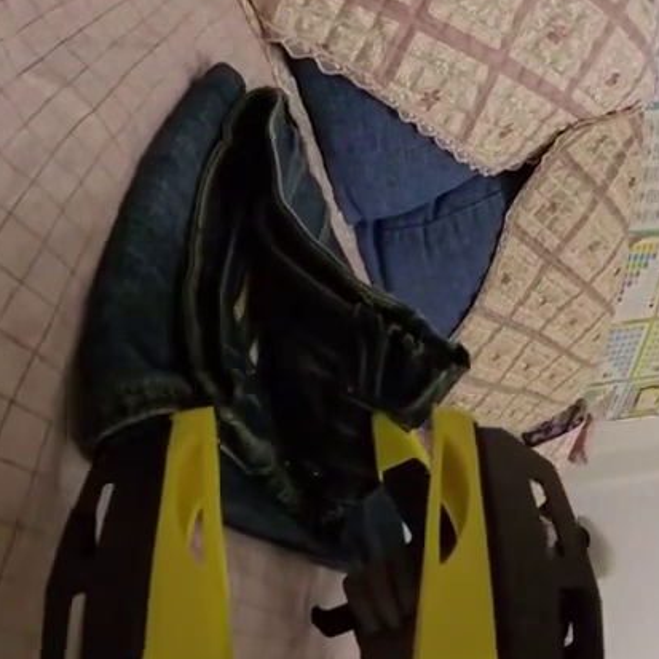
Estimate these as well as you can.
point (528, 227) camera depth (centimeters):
138.3
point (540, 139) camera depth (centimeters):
120.7
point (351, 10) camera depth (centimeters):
78.3
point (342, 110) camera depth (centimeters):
98.0
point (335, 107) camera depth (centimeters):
97.3
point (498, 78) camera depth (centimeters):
98.4
